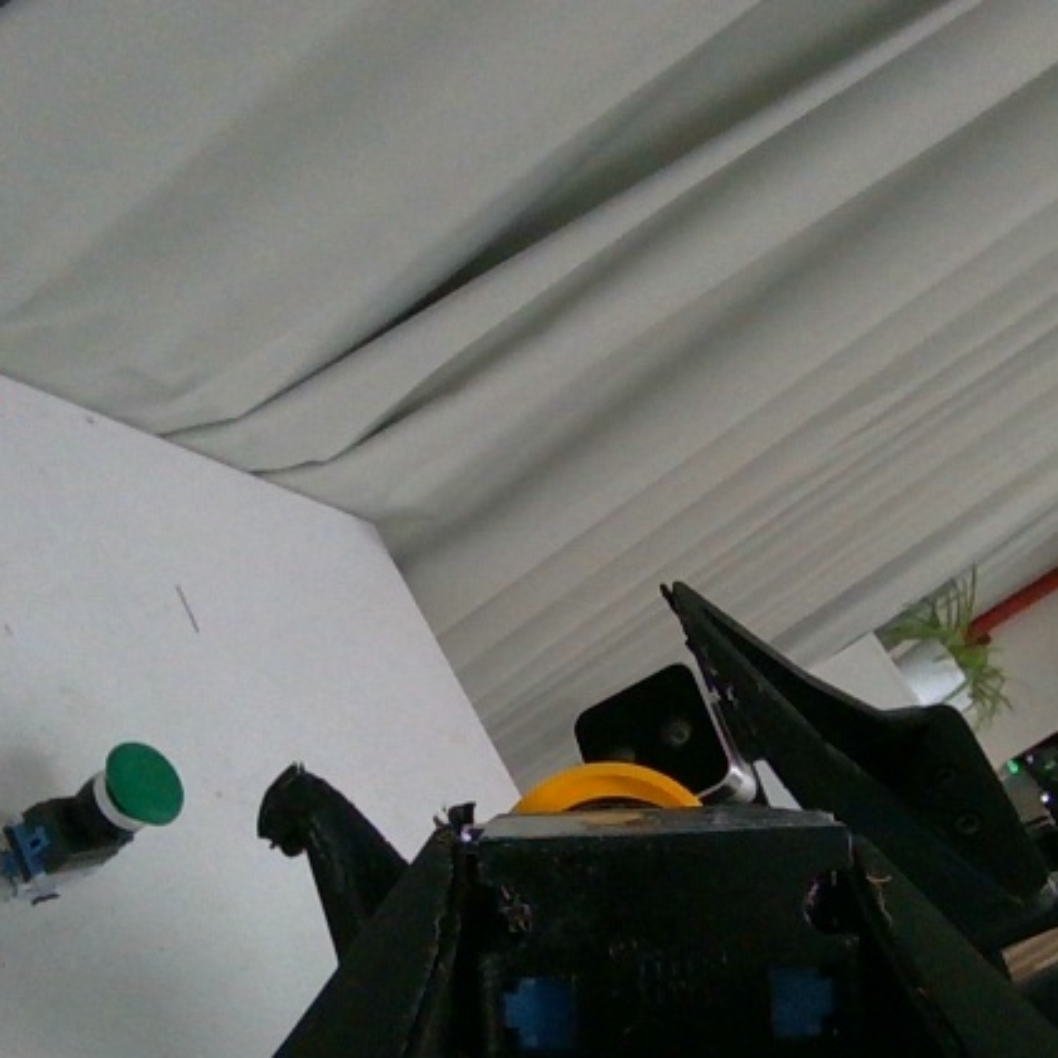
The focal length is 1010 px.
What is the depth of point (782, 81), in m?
0.69
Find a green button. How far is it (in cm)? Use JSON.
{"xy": [142, 782], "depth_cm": 40.4}
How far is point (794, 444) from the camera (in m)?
1.17
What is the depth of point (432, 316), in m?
0.74
